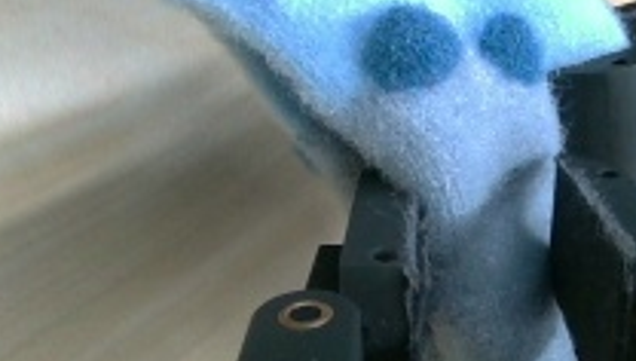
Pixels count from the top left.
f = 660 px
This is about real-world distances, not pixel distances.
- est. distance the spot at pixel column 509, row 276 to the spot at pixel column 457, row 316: 14mm
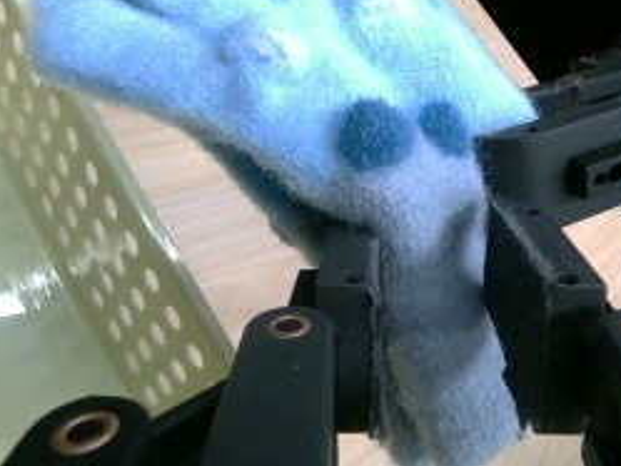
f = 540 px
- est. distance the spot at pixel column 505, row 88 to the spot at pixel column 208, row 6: 68mm
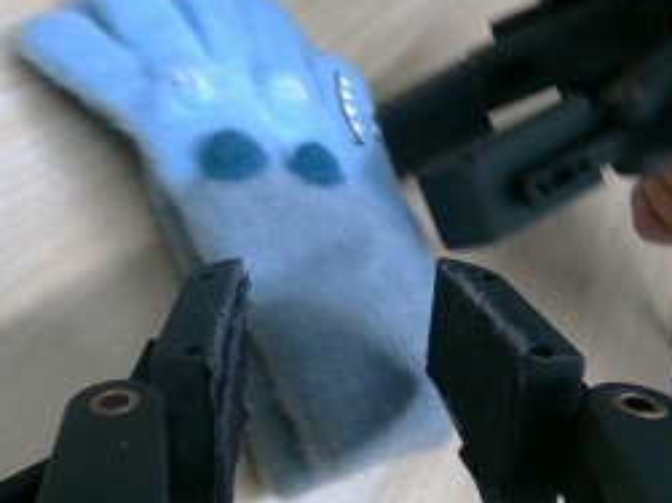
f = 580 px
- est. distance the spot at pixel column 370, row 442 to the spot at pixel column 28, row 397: 61mm
